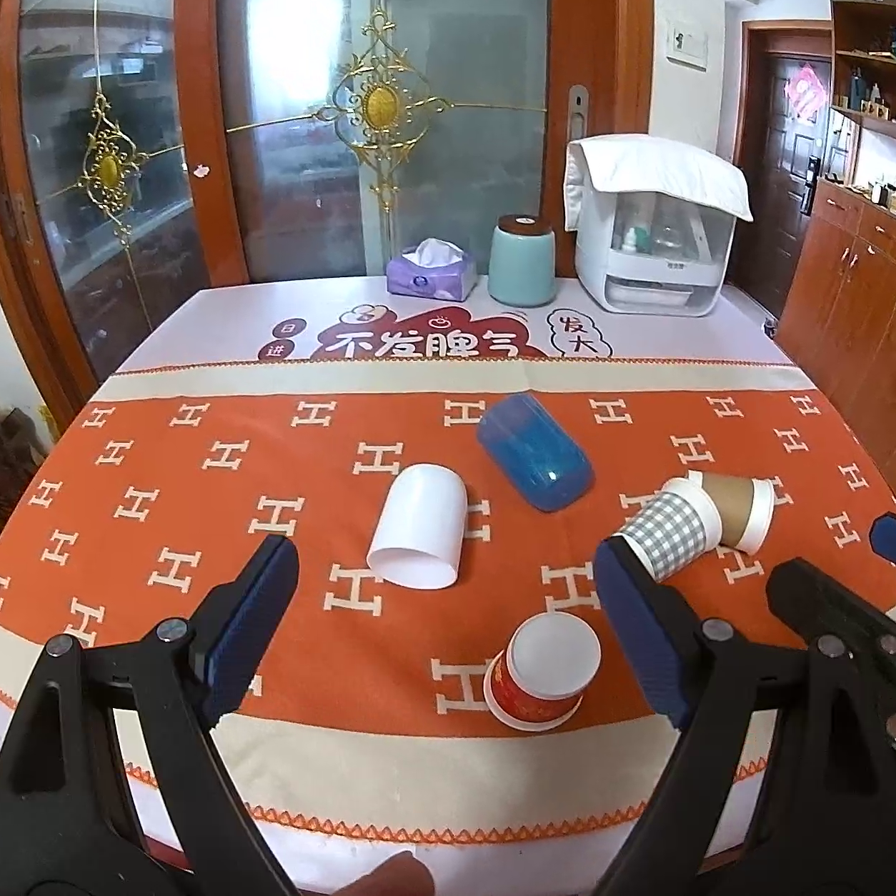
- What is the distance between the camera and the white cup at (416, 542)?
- It's 12.2 in away.
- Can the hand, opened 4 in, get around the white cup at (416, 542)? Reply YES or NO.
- YES
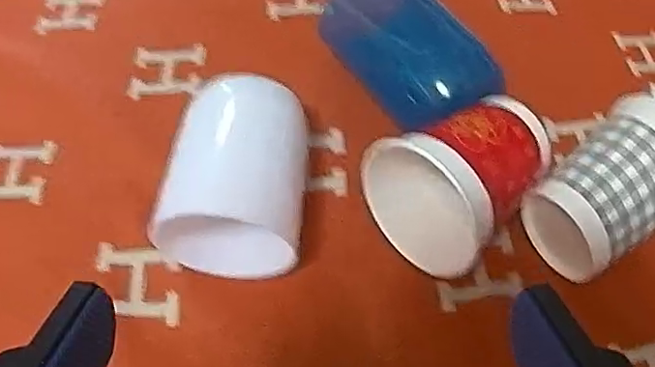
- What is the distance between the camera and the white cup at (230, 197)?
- It's 10.3 in away.
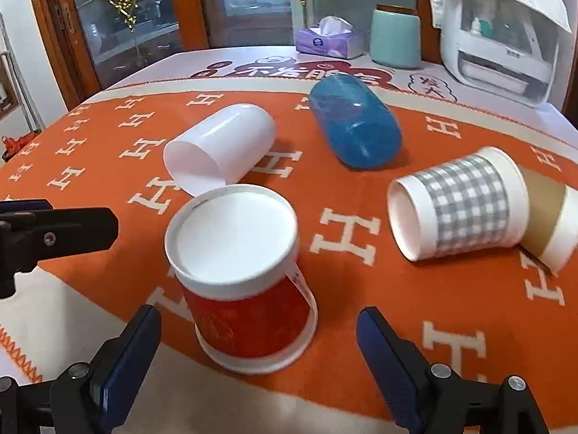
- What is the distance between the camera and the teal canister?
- It's 17.2 in away.
